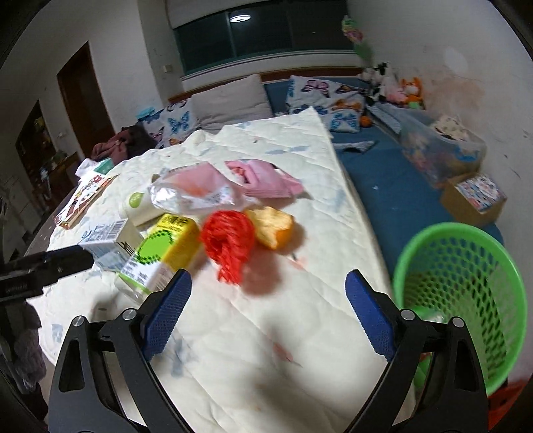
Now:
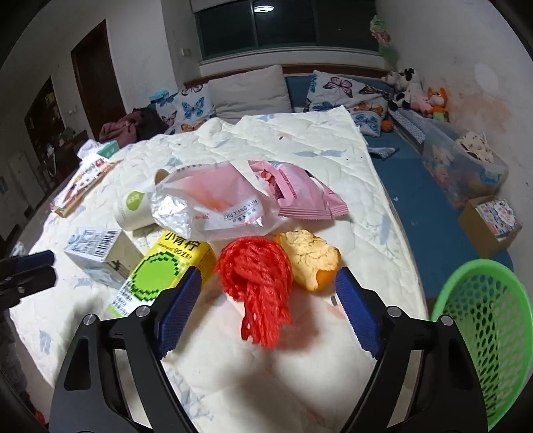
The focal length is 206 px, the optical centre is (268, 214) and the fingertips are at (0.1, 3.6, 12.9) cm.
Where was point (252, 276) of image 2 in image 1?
[225, 237]
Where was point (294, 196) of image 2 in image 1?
[257, 181]
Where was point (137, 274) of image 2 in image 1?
[141, 248]
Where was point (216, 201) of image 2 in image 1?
[198, 189]
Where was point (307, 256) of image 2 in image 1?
[271, 226]
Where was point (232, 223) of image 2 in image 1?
[211, 204]
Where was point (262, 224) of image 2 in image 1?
[233, 203]
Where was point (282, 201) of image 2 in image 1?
[248, 185]
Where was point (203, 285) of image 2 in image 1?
[191, 254]
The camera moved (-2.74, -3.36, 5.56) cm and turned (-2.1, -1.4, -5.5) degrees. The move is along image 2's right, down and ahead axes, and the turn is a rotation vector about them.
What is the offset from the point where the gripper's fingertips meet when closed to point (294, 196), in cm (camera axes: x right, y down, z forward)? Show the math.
Match in image 1: (257, 181)
Lens distortion: small
Without the rotation = (257, 181) rotated by (2.1, 1.4, 5.5) degrees = (266, 173)
Parallax in x = 266 − 294 = -28 px
Pixels from centre = 266 − 268 = -2 px
Depth = (focal length × move right − pixels from centre × move ahead) / parallax = (206 × (-2.74) − (-2) × 5.56) / (-28) = (-564.44 − (-11.12)) / (-28) = -553.32 / (-28) = 19.8 cm
Right of the camera = (x − centre x) × depth / focal length = (294 − 268) × 19.8 / 206 = 2.5 cm
Down from the camera = (y − centre y) × depth / focal length = (196 − 214) × 19.8 / 206 = -1.7 cm
From the fingertips = (right, down, depth) − fingertips = (2.5, -1.7, 19.8) − (0.1, 3.6, 12.9) = (2.4, -5.3, 6.9) cm
Between the fingers? no
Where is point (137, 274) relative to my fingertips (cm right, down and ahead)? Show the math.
Match in image 1: (141, 248)
Lens distortion: too large to triangulate
Estimated depth ≈ 14.2 cm
Right of the camera ≈ -11.0 cm
Down from the camera ≈ 5.0 cm
From the fingertips = (right, down, depth) − fingertips = (-11.0, 5.0, 14.2) − (0.1, 3.6, 12.9) = (-11.1, 1.4, 1.3) cm
Between the fingers? no
